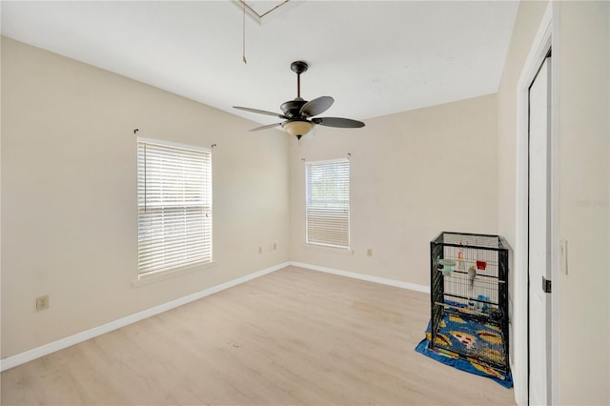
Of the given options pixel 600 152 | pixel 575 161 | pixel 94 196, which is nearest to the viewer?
pixel 600 152

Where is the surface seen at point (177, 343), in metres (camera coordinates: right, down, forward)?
(-1.24, 1.37, 2.48)

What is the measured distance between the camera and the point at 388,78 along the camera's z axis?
2848 millimetres

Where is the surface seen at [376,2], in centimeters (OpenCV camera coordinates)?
(49, -137, 174)

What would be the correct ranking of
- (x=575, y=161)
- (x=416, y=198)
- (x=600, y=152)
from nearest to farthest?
(x=600, y=152)
(x=575, y=161)
(x=416, y=198)

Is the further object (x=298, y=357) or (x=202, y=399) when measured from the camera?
(x=298, y=357)

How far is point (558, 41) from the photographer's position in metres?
0.90

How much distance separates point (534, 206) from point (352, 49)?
1.85m

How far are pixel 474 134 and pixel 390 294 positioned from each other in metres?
2.47

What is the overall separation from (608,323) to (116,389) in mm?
2729

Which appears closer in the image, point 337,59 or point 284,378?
point 284,378

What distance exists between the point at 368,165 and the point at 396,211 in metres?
0.88

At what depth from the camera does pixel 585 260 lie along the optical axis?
736 millimetres

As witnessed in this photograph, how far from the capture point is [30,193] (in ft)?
7.33

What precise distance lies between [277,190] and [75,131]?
3038mm

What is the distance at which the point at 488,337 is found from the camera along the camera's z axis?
2469mm

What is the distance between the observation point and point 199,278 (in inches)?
142

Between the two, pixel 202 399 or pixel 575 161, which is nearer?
pixel 575 161

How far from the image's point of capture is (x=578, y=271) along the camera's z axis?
2.53ft

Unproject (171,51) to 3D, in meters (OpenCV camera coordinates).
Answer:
(-1.23, -1.38, 2.33)

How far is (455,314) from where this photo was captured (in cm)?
292

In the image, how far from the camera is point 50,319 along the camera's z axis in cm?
235

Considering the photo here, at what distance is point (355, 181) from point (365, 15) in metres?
2.73
